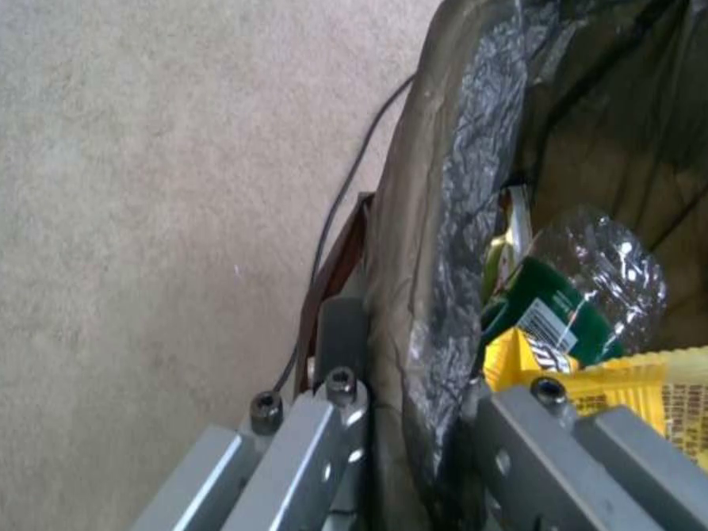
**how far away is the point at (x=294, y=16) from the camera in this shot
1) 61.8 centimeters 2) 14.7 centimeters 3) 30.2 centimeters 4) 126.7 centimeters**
1) 61.8 centimeters

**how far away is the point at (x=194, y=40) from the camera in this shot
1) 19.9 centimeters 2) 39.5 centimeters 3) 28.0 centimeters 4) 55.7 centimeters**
4) 55.7 centimeters

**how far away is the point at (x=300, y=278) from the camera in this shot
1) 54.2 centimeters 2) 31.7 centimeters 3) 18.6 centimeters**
1) 54.2 centimeters

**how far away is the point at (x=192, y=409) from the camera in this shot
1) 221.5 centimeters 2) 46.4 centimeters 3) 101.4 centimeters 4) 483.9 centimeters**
2) 46.4 centimeters

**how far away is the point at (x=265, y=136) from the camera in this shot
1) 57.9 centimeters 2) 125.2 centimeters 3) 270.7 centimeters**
1) 57.9 centimeters

